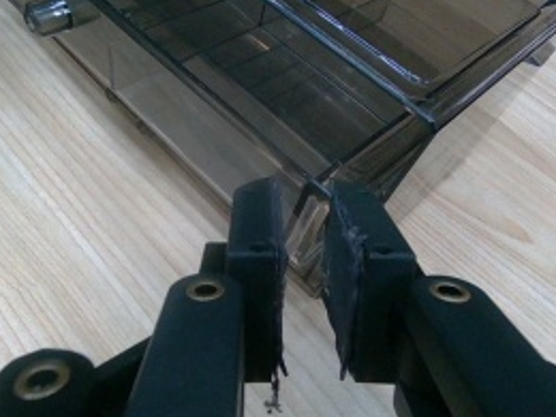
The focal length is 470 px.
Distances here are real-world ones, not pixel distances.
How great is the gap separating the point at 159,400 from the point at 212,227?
0.153 meters

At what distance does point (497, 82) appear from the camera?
0.434 feet

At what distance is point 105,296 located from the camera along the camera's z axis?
0.582 feet

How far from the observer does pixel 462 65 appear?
130 mm

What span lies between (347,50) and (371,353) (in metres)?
0.061

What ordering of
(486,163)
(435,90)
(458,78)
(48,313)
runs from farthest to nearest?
(486,163) → (48,313) → (458,78) → (435,90)

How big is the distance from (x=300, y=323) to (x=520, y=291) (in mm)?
108

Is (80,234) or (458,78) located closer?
(458,78)

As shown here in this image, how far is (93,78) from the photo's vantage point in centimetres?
23.7

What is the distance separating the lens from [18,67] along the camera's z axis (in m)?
0.232

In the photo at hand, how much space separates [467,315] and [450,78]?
0.257 ft

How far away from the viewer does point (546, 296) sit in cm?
22.2

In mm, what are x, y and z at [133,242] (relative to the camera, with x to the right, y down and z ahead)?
(-61, 14, 192)

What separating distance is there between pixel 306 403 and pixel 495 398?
130 mm

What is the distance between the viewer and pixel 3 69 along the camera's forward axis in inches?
9.03

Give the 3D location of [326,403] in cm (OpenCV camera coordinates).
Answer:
(1.8, 7.2, 17.4)

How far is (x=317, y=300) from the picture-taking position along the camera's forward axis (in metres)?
0.196

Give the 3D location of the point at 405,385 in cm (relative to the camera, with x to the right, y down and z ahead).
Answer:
(2.1, 2.9, 7.8)

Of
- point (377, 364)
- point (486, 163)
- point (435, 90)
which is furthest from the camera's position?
point (486, 163)

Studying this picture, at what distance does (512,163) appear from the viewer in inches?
10.58

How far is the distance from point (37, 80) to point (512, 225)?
253mm

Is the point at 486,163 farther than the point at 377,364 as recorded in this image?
Yes

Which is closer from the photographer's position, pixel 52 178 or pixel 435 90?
pixel 435 90
